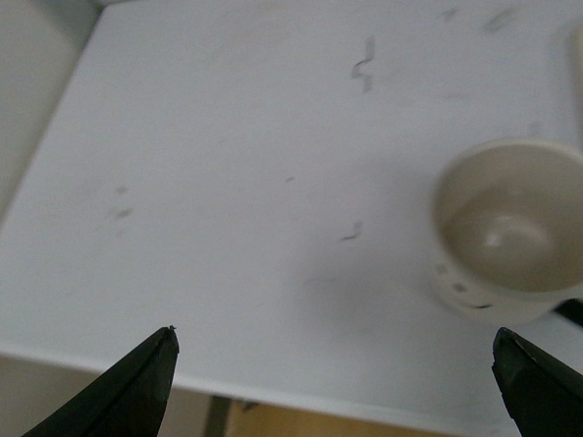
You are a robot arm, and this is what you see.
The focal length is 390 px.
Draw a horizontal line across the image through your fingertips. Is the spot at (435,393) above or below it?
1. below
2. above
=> 1.
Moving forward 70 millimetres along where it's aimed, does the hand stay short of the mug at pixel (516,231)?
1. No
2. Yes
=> 2.
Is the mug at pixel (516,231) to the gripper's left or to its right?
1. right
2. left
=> 1.
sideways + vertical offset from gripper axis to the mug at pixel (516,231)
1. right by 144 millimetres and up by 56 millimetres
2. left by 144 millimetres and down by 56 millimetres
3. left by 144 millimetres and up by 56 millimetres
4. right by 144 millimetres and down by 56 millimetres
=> 4.
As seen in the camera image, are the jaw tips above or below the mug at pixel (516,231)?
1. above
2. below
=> 2.
